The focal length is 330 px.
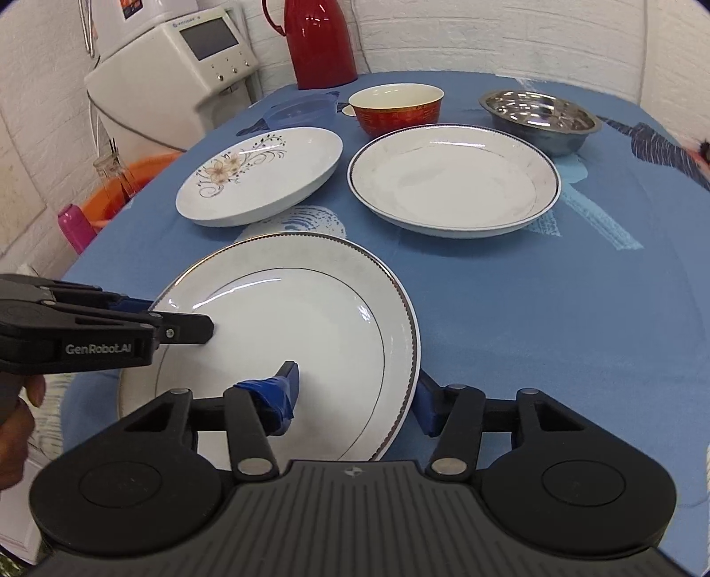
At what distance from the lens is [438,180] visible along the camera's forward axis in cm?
28.3

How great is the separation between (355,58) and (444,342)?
0.752 metres

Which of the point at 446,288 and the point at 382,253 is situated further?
the point at 382,253

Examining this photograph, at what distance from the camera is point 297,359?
16.4 centimetres

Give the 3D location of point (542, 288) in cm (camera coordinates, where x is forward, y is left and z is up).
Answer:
(19.4, -12.3, 0.1)

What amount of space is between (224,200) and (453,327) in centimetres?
26.9

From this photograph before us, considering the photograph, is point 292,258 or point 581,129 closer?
point 292,258

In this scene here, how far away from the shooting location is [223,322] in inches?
7.27

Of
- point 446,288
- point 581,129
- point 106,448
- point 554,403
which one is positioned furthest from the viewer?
point 581,129

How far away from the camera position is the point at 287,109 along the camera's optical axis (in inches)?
16.60

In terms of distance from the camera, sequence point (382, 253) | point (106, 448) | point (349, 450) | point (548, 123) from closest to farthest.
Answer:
point (106, 448), point (349, 450), point (382, 253), point (548, 123)

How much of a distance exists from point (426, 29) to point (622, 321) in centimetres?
71.1

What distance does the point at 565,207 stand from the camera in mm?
242

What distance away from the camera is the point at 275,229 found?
0.281 m

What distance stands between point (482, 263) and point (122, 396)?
23.7 cm

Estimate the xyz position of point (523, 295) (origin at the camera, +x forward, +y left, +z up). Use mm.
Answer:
(193, -108, -4)

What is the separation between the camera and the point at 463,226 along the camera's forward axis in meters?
0.237

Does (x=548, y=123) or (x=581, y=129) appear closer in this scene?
(x=581, y=129)

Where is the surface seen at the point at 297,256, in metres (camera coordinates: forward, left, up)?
(0.193, 0.034, 0.019)

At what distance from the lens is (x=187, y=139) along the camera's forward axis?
0.680 m

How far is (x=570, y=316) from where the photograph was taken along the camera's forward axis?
0.577 feet

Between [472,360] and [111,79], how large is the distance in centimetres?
98.9
